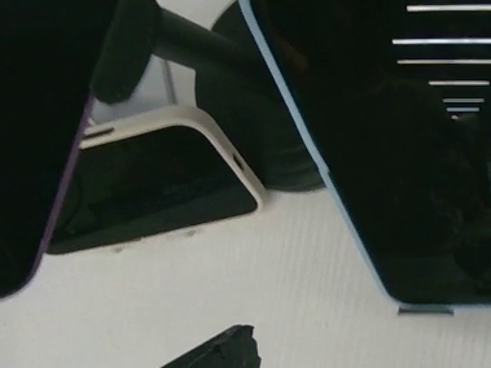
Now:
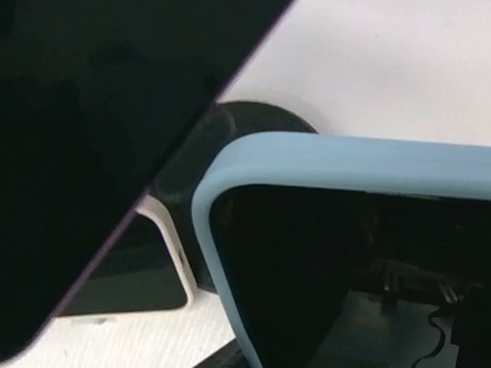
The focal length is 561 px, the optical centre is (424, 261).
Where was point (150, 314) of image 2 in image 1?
[231, 221]
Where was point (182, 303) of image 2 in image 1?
[254, 207]
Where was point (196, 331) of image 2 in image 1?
[275, 229]
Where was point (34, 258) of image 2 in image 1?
out of view
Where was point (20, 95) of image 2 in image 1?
out of view
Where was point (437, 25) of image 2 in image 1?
out of view
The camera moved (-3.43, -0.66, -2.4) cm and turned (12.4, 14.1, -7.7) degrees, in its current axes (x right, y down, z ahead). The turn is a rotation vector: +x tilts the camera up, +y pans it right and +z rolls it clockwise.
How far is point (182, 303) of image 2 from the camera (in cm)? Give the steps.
Match in image 1: (254, 207)
Lens distortion: small
Corrected for the turn = (254, 207) rotated by (-12.4, -14.1, 7.7) degrees = (90, 295)
Disparity in x = 90 − 182 = -92 px
Pixels from centre = 90 − 424 = -334 px
Depth = (focal length × move right − pixels from centre × move ahead) ÷ disparity = (561 × (-3.43) − (-334) × (-2.4)) ÷ (-92) = (-1924.23 − 801.6) ÷ (-92) = -2725.83 ÷ (-92) = 29.6 cm
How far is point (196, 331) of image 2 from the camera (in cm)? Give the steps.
Match in image 1: (275, 229)
Lens distortion: small
Corrected for the turn = (275, 229) rotated by (-12.4, -14.1, 7.7) degrees = (109, 322)
Disparity in x = 109 − 196 = -87 px
Pixels from centre = 109 − 424 = -315 px
Depth = (focal length × move right − pixels from centre × move ahead) ÷ disparity = (561 × (-3.43) − (-315) × (-2.4)) ÷ (-87) = (-1924.23 − 756) ÷ (-87) = -2680.23 ÷ (-87) = 30.8 cm
